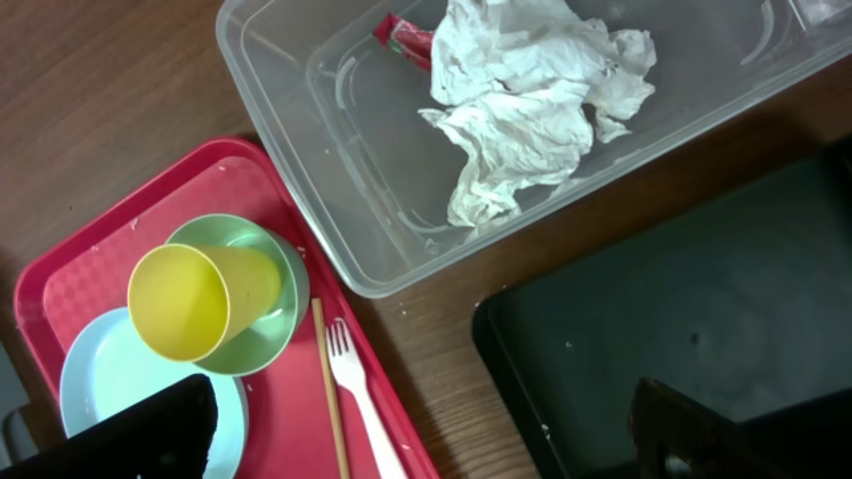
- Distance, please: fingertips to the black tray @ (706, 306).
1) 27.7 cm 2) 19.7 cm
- 1)
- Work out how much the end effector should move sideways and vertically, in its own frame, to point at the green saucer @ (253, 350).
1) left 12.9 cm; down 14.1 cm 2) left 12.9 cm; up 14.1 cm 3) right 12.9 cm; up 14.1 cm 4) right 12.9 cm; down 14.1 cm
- 1)
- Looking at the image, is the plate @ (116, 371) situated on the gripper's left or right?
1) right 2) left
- 2)
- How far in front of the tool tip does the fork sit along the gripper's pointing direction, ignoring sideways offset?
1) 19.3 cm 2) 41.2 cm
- 1)
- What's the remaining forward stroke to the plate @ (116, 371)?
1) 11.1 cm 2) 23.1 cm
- 2)
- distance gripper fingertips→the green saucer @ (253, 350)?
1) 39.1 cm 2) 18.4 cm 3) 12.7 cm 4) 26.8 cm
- 4)
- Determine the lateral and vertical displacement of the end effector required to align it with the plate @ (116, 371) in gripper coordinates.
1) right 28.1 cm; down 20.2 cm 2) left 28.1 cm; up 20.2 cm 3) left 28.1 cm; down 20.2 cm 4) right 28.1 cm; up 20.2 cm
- 3)
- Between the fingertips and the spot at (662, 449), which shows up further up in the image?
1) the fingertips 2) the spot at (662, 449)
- 1)
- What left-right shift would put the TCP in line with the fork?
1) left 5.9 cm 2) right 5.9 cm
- 1)
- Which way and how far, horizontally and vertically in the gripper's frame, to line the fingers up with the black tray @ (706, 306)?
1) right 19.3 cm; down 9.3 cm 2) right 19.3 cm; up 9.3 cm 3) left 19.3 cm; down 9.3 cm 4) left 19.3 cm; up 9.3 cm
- 1)
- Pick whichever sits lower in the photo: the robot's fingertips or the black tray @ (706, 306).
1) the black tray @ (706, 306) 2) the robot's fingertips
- 2)
